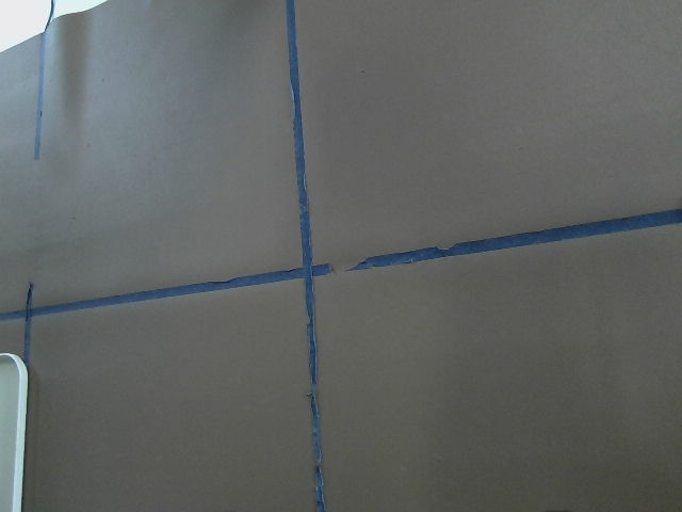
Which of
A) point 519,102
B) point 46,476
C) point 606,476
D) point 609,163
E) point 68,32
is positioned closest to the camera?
point 606,476

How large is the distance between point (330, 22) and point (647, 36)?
0.283m

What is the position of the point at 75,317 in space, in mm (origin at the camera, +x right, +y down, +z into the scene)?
(-317, 75, 584)

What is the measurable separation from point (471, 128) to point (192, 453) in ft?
1.330

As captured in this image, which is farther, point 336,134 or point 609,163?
point 336,134

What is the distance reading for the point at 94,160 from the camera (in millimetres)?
613

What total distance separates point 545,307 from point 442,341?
84mm

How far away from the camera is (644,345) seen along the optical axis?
34.6 cm

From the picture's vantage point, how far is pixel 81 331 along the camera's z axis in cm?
57.7

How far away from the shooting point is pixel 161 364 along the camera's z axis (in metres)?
0.520

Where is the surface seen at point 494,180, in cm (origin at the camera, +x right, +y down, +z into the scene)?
(12.6, -6.1, 40.7)

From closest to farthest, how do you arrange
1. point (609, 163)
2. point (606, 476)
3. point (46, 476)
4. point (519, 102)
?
1. point (606, 476)
2. point (609, 163)
3. point (519, 102)
4. point (46, 476)

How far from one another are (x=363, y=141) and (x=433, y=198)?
0.090 meters

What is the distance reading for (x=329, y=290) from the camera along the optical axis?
1.487 feet

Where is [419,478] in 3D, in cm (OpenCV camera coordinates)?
(6.2, 18.0, 39.5)

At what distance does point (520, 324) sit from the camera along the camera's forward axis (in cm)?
38.2

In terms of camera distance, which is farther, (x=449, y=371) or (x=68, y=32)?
(x=68, y=32)

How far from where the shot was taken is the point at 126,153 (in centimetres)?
59.1

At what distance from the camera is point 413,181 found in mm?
436

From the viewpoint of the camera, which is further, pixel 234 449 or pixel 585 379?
pixel 234 449

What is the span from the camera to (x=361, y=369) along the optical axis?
42.9cm

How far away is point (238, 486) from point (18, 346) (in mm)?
362

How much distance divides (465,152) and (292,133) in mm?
176
